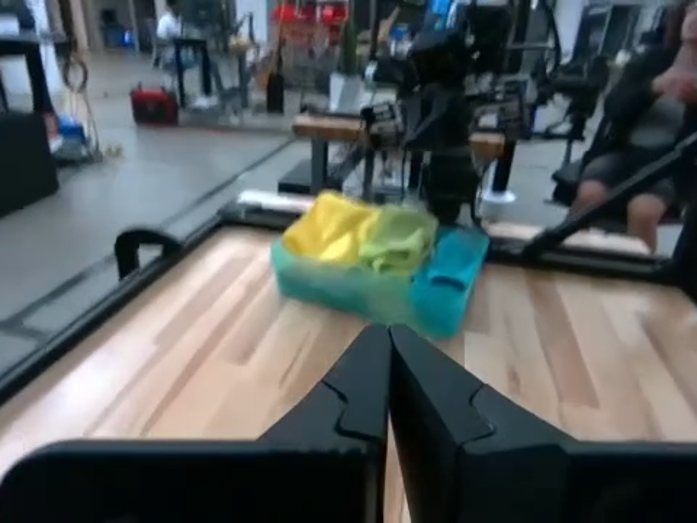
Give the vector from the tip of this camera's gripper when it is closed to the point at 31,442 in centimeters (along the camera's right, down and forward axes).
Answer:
(-27.3, 12.9, 27.6)

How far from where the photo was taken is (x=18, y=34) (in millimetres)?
3644

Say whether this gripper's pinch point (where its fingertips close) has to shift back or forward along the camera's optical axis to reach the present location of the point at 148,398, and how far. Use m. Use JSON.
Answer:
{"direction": "forward", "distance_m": 0.329}

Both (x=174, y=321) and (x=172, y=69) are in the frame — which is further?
(x=172, y=69)

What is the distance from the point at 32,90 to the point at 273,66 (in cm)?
245.7

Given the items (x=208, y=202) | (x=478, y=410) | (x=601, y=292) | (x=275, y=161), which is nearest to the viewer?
(x=478, y=410)

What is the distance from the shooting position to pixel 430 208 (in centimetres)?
71.3

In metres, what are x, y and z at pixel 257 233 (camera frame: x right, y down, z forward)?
(-0.154, -0.048, 0.800)

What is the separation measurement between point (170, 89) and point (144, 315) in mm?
5523

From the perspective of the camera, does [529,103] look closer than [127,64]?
Yes

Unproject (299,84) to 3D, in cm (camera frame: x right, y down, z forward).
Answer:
(-56.4, -204.5, 546.9)

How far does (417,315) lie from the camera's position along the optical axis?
1.816 ft

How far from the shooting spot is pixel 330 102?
205.7 centimetres

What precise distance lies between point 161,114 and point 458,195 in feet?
17.350

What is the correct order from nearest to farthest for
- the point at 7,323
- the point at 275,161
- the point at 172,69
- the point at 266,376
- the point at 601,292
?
the point at 266,376 → the point at 601,292 → the point at 7,323 → the point at 275,161 → the point at 172,69

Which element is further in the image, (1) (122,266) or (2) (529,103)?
(1) (122,266)

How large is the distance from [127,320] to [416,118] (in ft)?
1.353

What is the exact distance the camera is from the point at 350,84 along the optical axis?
6.566 ft

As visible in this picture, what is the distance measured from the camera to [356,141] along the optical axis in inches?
67.13

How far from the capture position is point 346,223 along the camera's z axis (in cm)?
66.3

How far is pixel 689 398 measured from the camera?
47.1 centimetres

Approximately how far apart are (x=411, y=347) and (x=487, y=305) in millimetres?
559

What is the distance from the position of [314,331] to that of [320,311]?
45mm

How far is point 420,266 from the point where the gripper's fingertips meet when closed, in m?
0.483

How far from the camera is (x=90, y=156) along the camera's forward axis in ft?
13.517

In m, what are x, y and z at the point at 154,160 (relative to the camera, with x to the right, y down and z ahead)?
(-1.754, -0.913, 4.263)

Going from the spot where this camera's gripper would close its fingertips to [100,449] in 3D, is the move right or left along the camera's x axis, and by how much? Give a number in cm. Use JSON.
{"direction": "left", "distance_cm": 2.9}
